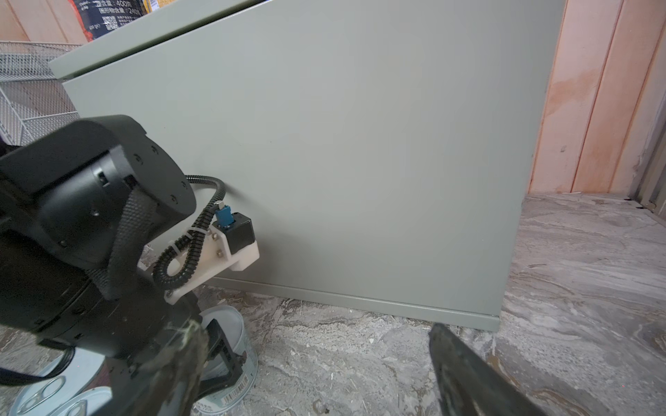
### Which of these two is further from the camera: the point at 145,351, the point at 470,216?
the point at 470,216

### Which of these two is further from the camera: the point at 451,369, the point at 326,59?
the point at 326,59

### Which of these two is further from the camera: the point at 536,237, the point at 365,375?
the point at 536,237

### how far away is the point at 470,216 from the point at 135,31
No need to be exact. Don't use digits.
fifteen inches

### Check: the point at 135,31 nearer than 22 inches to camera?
yes

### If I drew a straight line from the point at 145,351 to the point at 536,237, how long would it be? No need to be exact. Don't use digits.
twenty inches

